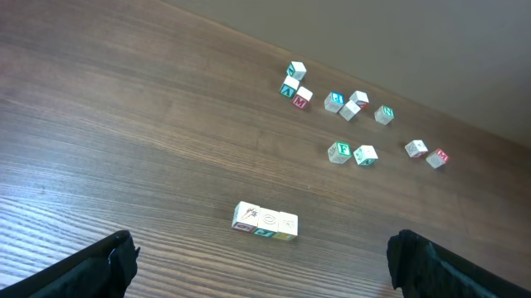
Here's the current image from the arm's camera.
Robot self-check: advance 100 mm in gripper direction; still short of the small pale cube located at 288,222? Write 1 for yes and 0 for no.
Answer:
1
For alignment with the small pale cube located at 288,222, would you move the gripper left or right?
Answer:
Right.
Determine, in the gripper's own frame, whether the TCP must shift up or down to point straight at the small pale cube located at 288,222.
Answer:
Down.
